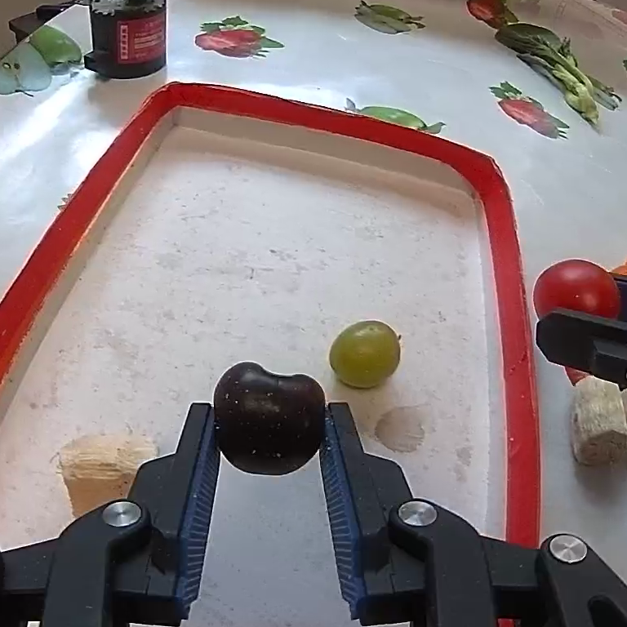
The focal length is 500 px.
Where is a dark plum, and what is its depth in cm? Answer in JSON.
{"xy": [269, 419], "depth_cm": 11.1}
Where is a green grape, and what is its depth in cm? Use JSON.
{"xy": [364, 353], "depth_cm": 18.6}
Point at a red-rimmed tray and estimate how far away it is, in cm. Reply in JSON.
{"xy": [505, 243], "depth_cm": 23.5}
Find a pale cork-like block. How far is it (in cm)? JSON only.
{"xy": [105, 460], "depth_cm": 13.9}
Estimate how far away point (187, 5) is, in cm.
44.2
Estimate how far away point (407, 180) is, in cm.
28.9
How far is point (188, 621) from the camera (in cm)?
13.6
